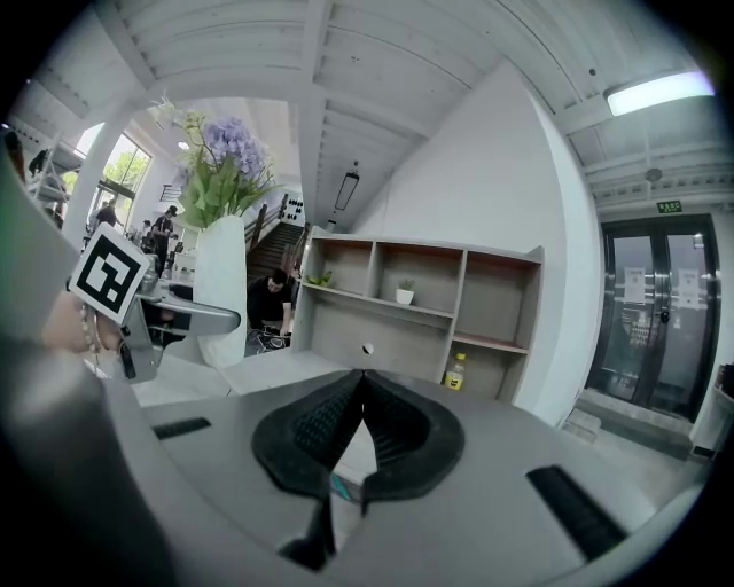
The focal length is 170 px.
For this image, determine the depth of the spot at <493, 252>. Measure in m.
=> approximately 0.455m
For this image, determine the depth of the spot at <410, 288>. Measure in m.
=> approximately 0.592m
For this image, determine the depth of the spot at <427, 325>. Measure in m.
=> approximately 0.637m
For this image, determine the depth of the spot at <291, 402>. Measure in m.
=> approximately 0.066m
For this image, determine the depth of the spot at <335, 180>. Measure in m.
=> approximately 2.585m
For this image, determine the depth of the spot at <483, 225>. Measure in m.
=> approximately 0.748m
